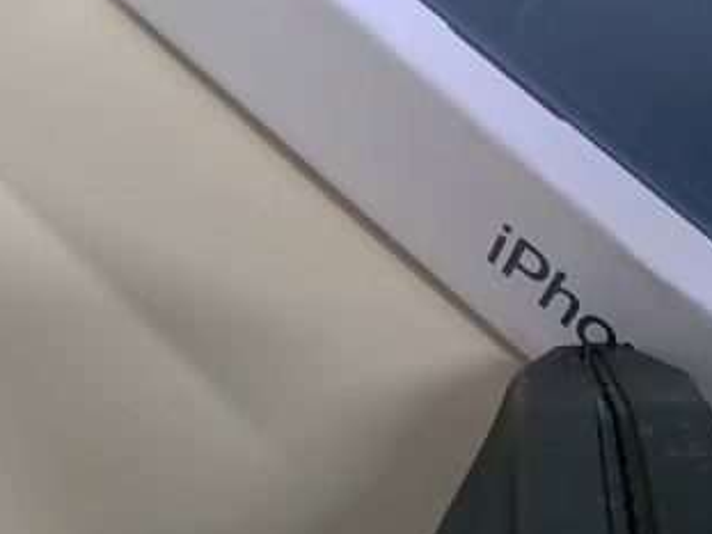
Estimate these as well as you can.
Prompt: Tell me how far into the scene pixel (532, 127) sits, measured from the camera. A rough figure will do.
Response: 91 mm

Prompt: Tell me how far into the scene pixel (280, 283) sits, measured from the camera. A rough figure will do.
Response: 110 mm

Prompt: Tell me how far into the scene pixel (351, 207) sits, measured from the camera. A rough figure will do.
Response: 115 mm

